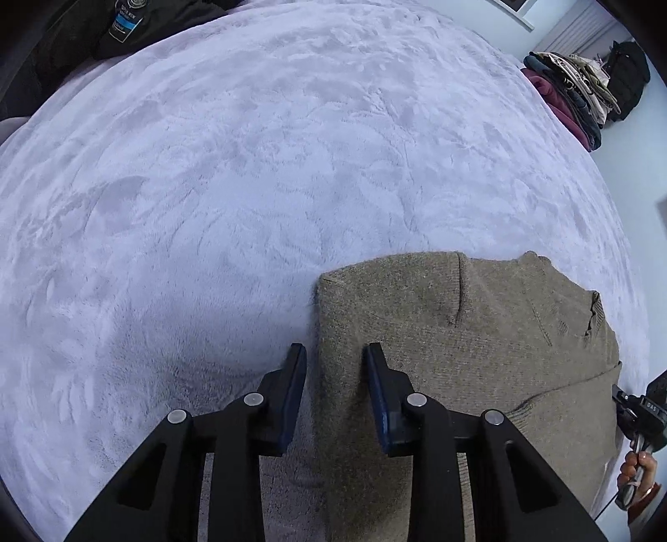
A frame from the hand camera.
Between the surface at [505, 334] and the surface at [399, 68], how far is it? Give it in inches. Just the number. 11.0
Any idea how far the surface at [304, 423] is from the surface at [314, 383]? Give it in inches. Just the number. 0.8
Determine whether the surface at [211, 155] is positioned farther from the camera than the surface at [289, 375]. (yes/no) Yes.
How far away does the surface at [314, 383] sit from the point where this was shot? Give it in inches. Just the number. 4.4
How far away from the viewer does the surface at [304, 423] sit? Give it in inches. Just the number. 4.1
